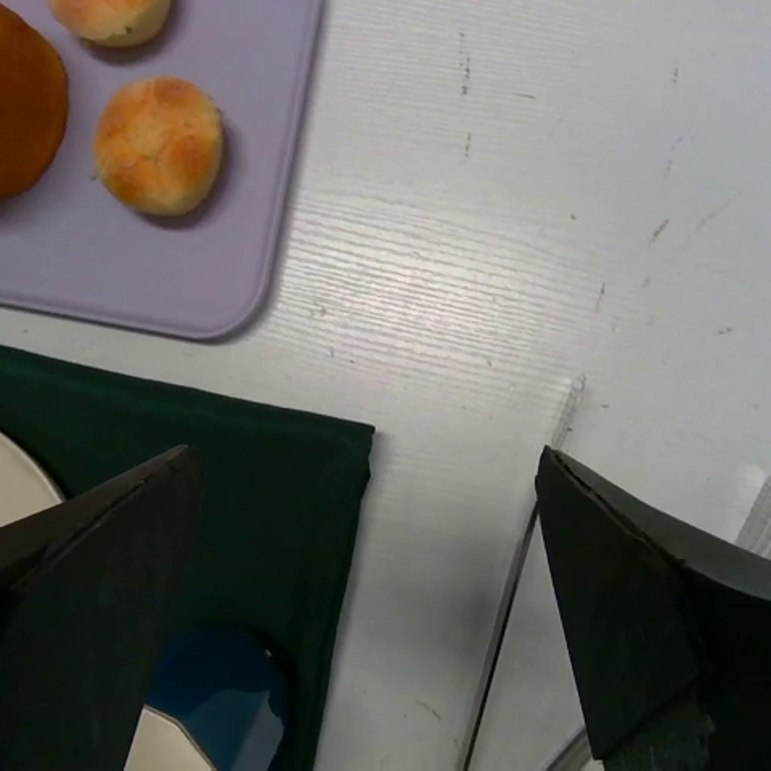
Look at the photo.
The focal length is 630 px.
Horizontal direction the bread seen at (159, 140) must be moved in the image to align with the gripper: right.
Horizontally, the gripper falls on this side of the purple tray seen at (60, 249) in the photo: right
